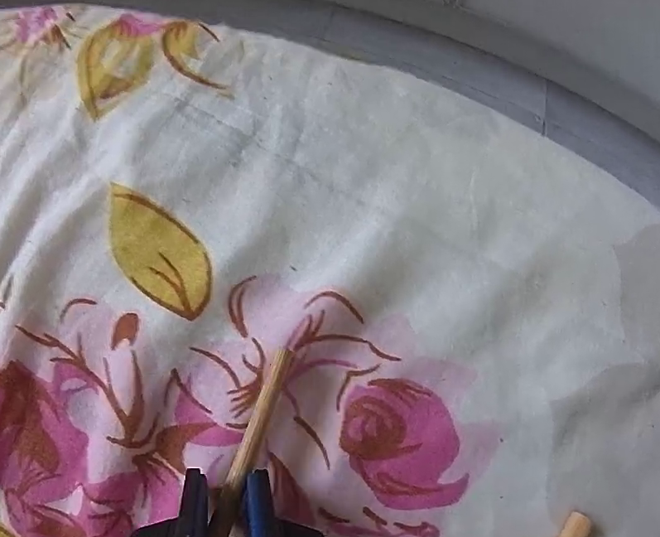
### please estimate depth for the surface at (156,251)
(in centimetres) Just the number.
14.3

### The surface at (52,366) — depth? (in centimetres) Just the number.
12.8

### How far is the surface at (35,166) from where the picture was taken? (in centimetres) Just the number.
15.2

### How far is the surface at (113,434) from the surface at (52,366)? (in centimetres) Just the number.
2.8

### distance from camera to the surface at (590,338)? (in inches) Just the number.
5.7

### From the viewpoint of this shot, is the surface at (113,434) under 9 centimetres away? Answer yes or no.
No.

